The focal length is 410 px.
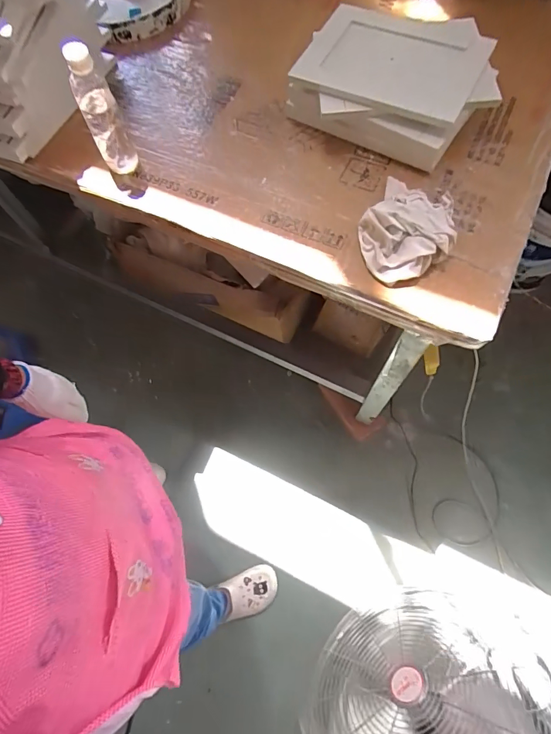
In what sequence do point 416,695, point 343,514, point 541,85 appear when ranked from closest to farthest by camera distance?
point 541,85 → point 416,695 → point 343,514

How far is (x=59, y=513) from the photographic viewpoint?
0.41 meters

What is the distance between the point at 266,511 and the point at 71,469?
838 millimetres

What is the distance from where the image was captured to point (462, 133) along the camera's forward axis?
67.0 centimetres

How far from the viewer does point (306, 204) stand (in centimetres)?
66.5

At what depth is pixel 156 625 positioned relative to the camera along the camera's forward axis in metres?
0.53

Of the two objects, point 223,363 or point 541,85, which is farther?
point 223,363

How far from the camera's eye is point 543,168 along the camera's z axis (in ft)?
2.10

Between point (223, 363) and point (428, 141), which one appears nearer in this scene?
point (428, 141)

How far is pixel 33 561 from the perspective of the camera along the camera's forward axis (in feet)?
1.12

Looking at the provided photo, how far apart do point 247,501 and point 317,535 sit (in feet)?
0.75

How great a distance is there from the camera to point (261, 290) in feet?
3.78

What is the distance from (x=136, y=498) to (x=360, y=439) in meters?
0.82

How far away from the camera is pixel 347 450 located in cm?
128.5

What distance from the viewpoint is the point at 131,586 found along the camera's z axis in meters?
0.49

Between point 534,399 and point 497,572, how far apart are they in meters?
0.53

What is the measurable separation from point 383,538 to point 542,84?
3.560 ft

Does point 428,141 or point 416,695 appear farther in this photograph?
point 416,695

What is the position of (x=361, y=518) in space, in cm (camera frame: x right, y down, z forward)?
(25.2, 44.4, 120.6)

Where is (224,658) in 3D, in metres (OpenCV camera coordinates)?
(-0.138, 0.788, 1.114)

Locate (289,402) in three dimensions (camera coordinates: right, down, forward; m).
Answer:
(0.044, 0.116, 1.335)

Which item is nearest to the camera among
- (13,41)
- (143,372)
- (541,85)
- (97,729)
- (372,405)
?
(97,729)

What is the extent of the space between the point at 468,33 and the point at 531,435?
3.569ft
